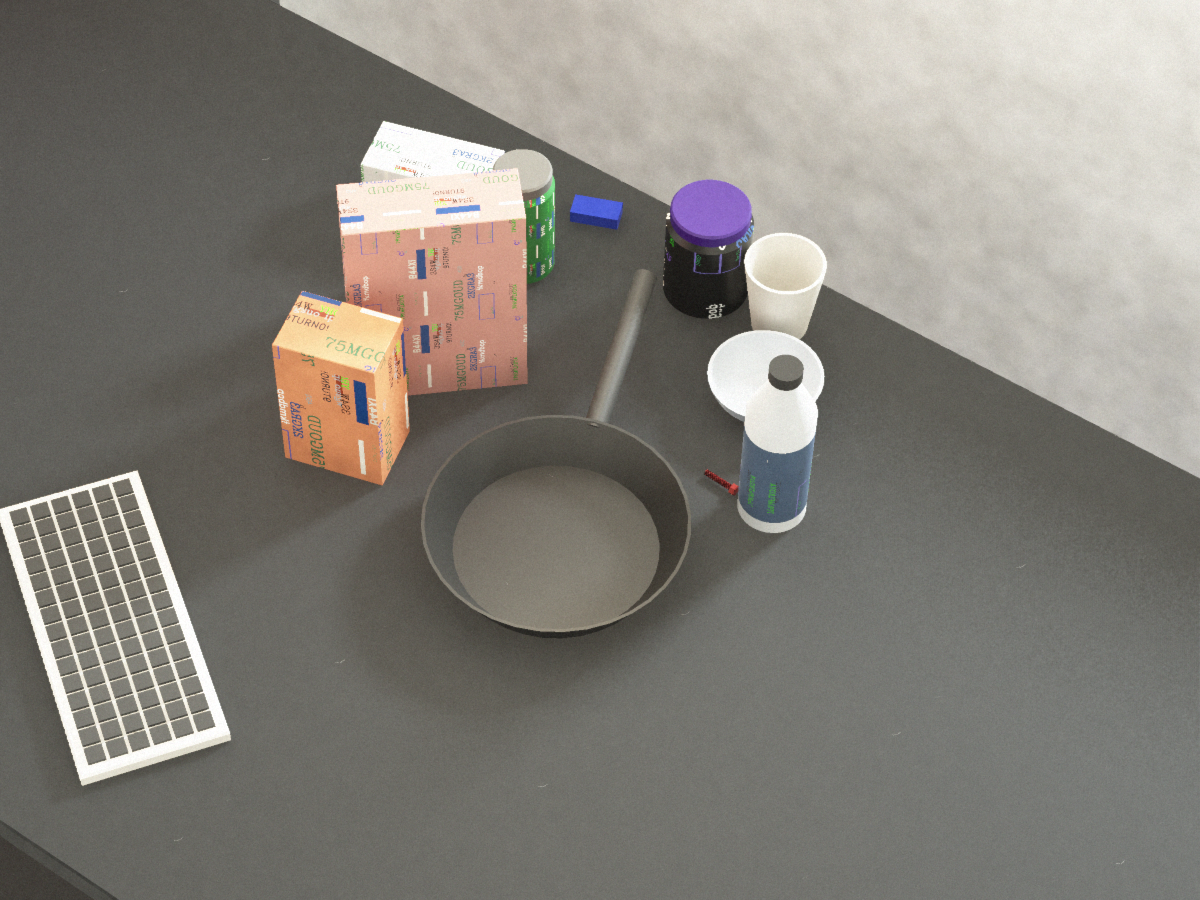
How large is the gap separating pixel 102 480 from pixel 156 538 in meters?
0.086

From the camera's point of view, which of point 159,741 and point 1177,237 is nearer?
point 159,741

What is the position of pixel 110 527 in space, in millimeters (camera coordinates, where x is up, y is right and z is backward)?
(-69, -438, -2483)

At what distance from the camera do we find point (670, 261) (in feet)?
8.625

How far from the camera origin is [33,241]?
2717 mm

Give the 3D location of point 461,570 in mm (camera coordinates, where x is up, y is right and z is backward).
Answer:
(-107, -124, -2476)

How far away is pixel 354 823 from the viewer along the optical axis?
2.319m

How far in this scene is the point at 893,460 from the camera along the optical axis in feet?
8.417

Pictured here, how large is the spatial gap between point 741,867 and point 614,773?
138 mm

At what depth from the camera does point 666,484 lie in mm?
2501

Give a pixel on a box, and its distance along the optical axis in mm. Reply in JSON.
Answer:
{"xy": [443, 273], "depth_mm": 2476}

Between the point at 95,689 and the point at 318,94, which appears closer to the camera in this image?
the point at 95,689

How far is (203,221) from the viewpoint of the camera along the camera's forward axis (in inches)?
107.75

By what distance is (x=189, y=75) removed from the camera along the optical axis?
286.2 cm

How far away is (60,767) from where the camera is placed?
2.348 meters

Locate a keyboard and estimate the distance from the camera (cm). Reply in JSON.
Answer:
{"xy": [112, 628], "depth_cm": 241.9}

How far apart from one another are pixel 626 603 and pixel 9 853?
1.182 meters

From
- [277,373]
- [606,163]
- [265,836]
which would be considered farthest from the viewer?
[606,163]

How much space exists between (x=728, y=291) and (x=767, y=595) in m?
0.328
